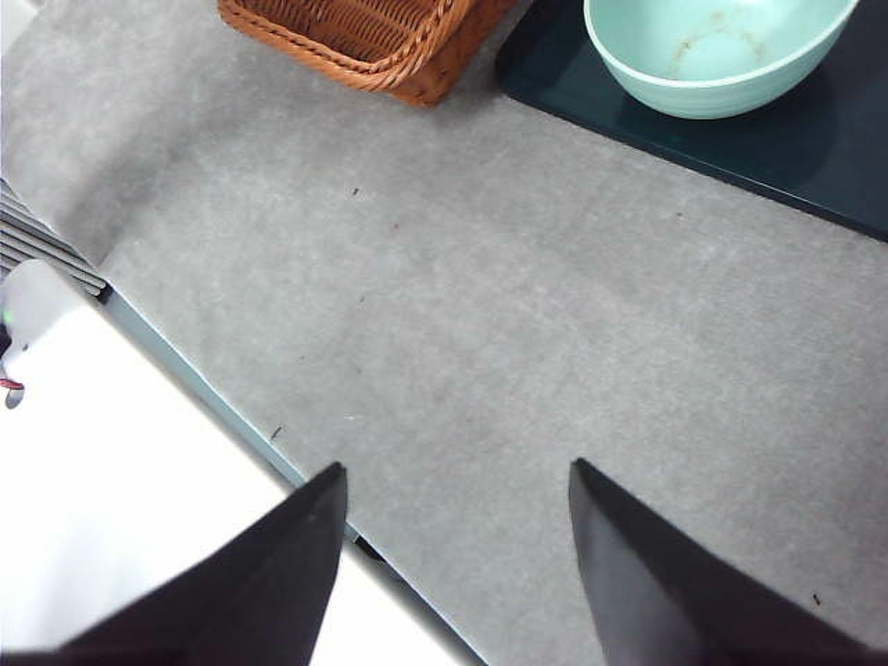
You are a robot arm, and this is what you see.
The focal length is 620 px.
Q: you're the gripper. is the bowl at (706, 56) less than 55 cm from your fingertips?
A: yes
